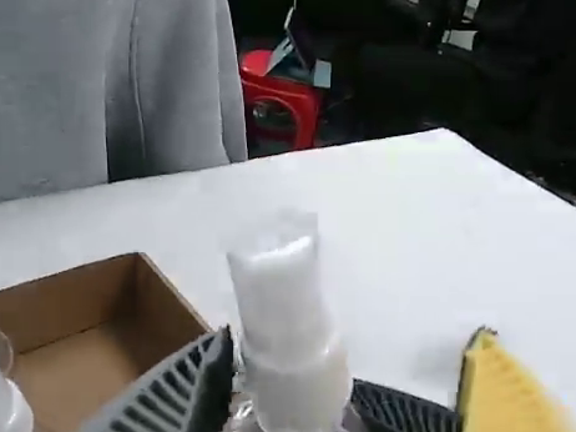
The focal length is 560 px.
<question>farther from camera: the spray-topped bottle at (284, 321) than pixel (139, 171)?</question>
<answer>No.</answer>
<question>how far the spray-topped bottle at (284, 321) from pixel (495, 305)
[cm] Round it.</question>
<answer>42 centimeters.</answer>
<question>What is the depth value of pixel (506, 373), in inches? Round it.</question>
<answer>4 inches.</answer>
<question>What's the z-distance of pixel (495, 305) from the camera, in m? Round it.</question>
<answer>0.49 meters.</answer>
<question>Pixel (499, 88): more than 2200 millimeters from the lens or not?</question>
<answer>No.</answer>
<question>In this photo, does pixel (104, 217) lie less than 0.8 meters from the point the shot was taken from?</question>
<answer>Yes.</answer>
